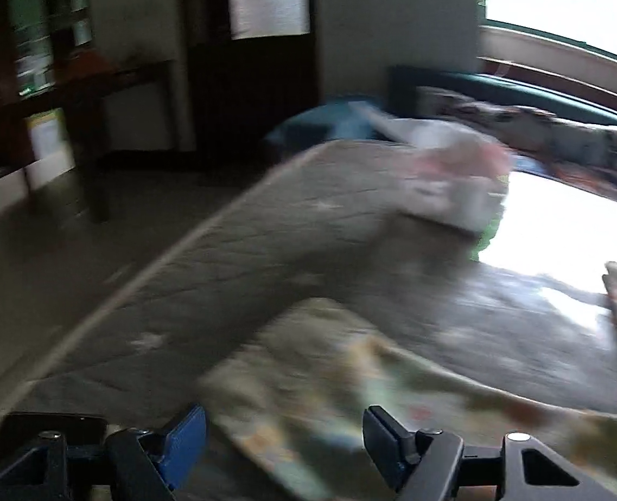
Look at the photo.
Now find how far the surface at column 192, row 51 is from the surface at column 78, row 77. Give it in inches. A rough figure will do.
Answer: 28 inches.
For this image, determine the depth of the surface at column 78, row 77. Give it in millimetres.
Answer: 1920 millimetres.
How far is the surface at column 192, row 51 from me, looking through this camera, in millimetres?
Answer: 2203 millimetres.
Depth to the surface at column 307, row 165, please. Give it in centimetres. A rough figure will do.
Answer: 51 centimetres.
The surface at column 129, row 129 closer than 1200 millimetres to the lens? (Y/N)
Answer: N.
